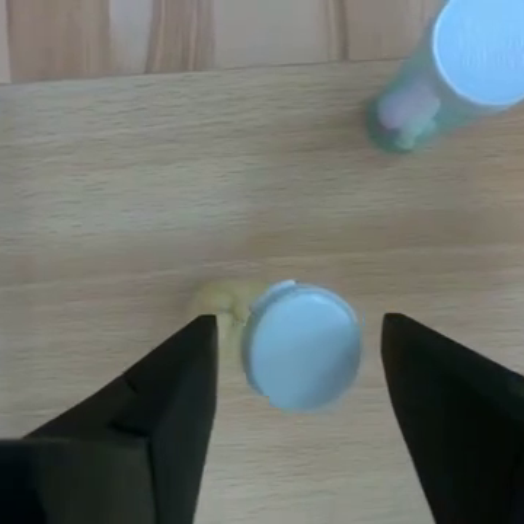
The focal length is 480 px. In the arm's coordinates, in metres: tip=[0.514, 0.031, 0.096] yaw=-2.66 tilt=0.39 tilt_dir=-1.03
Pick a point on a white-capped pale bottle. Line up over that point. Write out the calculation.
White-capped pale bottle: at (302, 347)
Going straight down, the gripper lands at: (311, 339)
Offset right in the image ≈ -0.003 m
Offset up in the image ≈ -0.001 m
Image right, in the arm's axes = (cos(yaw), sin(yaw)) = (cos(-2.66), sin(-2.66)) = (-0.886, -0.463)
Image up, in the arm's axes = (-sin(yaw), cos(yaw)) = (0.463, -0.886)
Move = offset right * image right + offset up * image up = -0.003 * (-0.886, -0.463) + (-0.001) * (0.463, -0.886) = (0.002, 0.002) m
Goal = tip + move = (0.514, 0.031) + (0.002, 0.002) = (0.516, 0.033) m
Length of the move = sqrt(0.002^2 + 0.002^2) = 0.003 m
Already lined up (within 0.02 m)? 0.003 < 0.02, so yes
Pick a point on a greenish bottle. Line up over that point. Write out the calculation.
Greenish bottle: at (466, 66)
Going straight down, the gripper lands at: (311, 339)
Offset right in the image ≈ 0.032 m
Offset up in the image ≈ 0.059 m
Image right, in the arm's axes = (cos(yaw), sin(yaw)) = (cos(-2.66), sin(-2.66)) = (-0.886, -0.463)
Image up, in the arm's axes = (-sin(yaw), cos(yaw)) = (0.463, -0.886)
Move = offset right * image right + offset up * image up = 0.032 * (-0.886, -0.463) + 0.059 * (0.463, -0.886) = (-0.001, -0.067) m
Goal = tip + move = (0.514, 0.031) + (-0.001, -0.067) = (0.513, -0.036) m
Length of the move = sqrt((-0.001)^2 + (-0.067)^2) = 0.067 m
Already lined up (within 0.02 m)? 0.067 >= 0.02, so no
